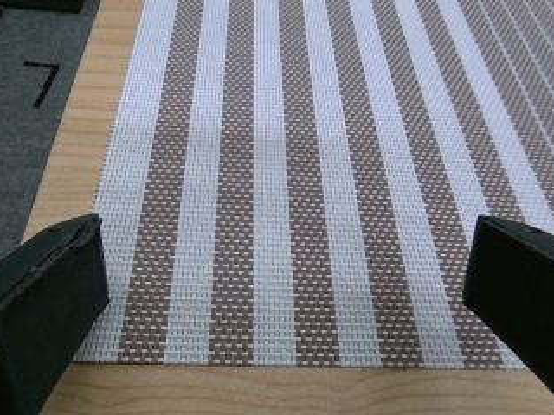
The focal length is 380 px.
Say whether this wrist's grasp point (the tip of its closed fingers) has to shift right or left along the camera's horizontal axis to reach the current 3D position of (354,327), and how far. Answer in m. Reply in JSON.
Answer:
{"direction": "right", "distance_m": 0.019}

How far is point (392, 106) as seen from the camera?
0.15m

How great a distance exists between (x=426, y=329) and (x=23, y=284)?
0.10 meters

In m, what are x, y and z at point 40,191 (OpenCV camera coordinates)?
(-0.073, -0.005, 0.110)

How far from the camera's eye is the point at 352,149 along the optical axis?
13.5 cm

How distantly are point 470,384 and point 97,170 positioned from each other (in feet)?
0.41

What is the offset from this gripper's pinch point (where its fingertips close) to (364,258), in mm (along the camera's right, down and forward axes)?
(24, 9, 2)

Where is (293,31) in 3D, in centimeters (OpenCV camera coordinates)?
(0.7, -7.6, 16.3)

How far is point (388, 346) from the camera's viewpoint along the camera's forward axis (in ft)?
0.34

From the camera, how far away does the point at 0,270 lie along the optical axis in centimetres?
6.0

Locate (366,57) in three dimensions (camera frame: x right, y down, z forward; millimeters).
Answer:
(37, -63, 161)

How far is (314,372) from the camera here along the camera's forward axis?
9.7 centimetres

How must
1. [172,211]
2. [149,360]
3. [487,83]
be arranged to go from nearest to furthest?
[149,360] → [172,211] → [487,83]

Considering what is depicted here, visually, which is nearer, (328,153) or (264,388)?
(264,388)

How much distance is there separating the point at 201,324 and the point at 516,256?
74mm

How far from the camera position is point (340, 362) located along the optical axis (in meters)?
0.10

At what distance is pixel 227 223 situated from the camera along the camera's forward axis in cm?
11.4

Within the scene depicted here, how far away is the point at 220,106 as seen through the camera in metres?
0.14

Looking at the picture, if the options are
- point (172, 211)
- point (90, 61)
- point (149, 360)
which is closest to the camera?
point (149, 360)

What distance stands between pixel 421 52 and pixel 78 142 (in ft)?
0.47

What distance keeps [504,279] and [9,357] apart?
9.3 centimetres

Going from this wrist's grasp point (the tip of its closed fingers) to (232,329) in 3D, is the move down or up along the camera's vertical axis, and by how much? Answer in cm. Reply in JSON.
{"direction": "down", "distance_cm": 2.6}

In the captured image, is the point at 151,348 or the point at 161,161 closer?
the point at 151,348

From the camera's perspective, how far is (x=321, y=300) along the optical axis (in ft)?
0.35

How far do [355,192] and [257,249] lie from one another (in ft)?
0.13

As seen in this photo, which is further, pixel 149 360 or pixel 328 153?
pixel 328 153

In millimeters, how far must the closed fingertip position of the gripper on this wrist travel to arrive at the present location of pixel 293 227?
4
